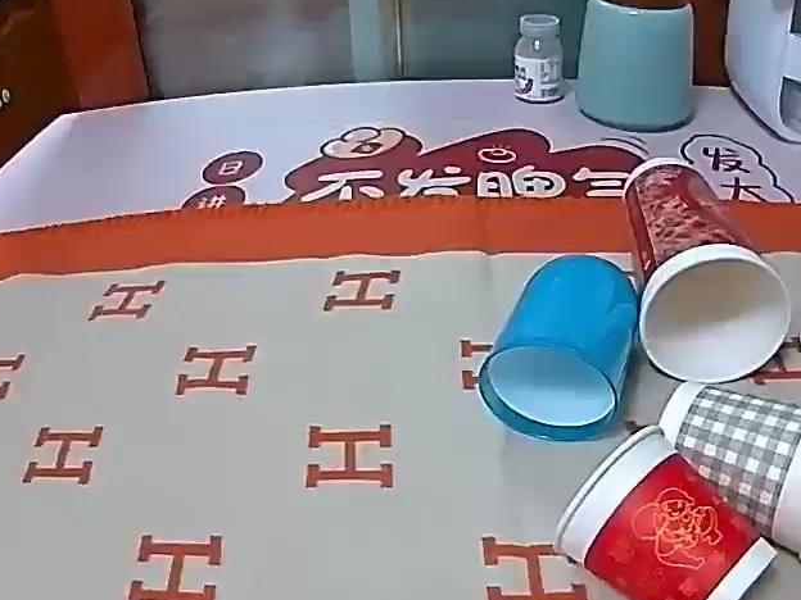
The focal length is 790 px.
larger camera distance the blue cup at <553, 372> or the red cup at <646, 523>: blue cup
breadth of the red cup at <646, 523> (centimetres): 8.2
the blue cup at <553, 372> - width (centimetres): 7.1
the blue cup at <553, 372> major axis length (centimetres): 11.2
